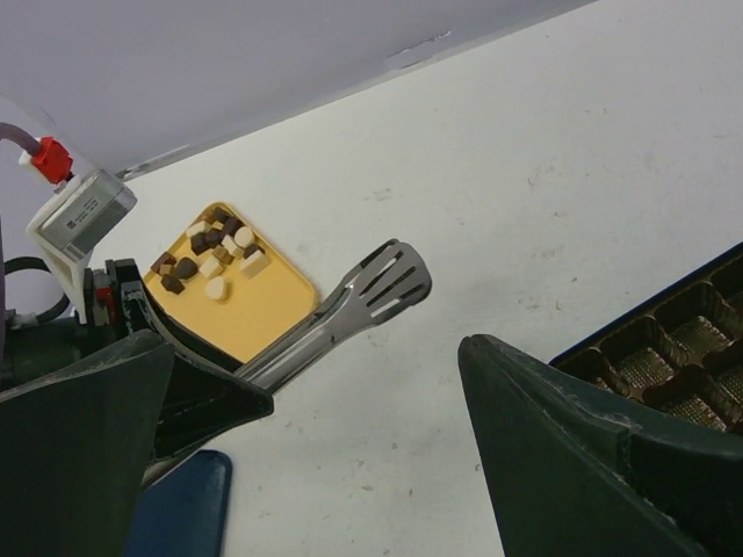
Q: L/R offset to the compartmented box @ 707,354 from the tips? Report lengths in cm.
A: right: 26.4 cm
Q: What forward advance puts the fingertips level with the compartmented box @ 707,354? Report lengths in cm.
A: 9.5 cm
